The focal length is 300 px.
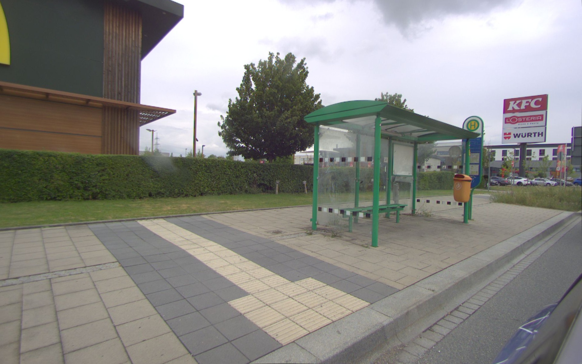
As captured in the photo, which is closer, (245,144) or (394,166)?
(394,166)

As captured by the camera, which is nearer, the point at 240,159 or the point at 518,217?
the point at 518,217

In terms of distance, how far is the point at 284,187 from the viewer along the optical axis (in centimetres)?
1408

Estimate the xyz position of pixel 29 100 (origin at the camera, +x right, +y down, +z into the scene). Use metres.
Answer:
(-10.95, -3.18, 12.81)

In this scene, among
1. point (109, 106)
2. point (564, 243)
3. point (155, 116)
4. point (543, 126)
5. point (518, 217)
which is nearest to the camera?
point (564, 243)

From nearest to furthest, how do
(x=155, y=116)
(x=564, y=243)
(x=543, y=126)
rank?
(x=564, y=243) < (x=155, y=116) < (x=543, y=126)

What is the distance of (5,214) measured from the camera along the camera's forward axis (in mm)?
6526

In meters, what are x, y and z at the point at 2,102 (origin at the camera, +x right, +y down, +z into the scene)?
(-11.62, -2.99, 12.29)

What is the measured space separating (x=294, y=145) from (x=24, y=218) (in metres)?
9.77

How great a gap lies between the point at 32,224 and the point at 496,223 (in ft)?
35.6

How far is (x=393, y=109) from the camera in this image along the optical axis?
5264 millimetres

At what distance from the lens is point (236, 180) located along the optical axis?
41.3ft

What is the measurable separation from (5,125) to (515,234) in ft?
58.7

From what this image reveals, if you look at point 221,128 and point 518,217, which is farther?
point 221,128

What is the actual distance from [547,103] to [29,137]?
89741 mm

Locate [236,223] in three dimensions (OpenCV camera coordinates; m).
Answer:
(-1.13, 0.97, 6.69)

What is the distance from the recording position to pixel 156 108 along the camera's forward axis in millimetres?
15144

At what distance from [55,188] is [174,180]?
11.1ft

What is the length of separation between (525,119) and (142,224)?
289ft

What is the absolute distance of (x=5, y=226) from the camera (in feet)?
17.6

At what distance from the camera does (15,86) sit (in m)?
11.8

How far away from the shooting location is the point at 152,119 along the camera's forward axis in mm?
18622

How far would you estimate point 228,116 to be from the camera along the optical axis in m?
14.8
